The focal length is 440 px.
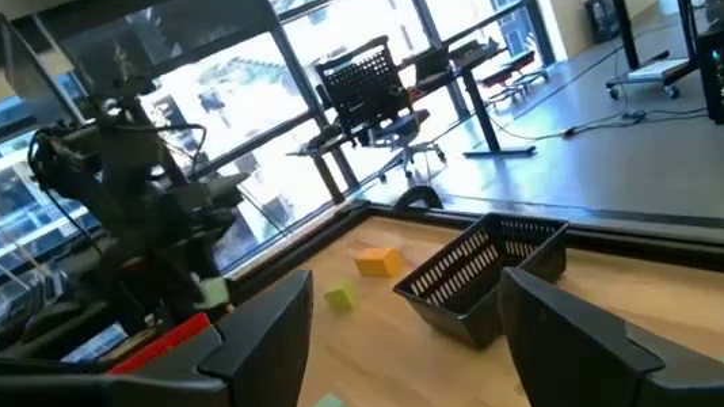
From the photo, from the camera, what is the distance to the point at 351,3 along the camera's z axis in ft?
12.868

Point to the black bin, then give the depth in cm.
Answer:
(486,277), 50.1 cm

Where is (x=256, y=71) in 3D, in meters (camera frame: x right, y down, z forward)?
(-0.854, -1.076, 3.607)

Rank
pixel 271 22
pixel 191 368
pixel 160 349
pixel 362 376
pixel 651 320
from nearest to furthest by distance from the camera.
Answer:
pixel 191 368 < pixel 651 320 < pixel 362 376 < pixel 160 349 < pixel 271 22

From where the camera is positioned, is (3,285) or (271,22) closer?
(3,285)

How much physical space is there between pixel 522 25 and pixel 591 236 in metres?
4.899

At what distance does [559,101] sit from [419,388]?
13.808 feet

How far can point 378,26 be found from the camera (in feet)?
13.287

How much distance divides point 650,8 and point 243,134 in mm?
4020

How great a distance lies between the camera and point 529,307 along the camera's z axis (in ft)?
0.289

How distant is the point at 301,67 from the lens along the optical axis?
12.308 feet

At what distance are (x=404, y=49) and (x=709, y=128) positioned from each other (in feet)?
8.361

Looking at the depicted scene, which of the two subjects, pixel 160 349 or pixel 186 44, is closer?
pixel 160 349

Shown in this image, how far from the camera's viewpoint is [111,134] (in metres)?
0.515

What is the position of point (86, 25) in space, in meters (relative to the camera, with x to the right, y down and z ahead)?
(-1.921, -1.241, 3.088)

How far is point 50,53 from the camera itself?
2980 millimetres

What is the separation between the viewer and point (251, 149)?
3527 millimetres

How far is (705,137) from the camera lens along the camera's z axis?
2.399 meters
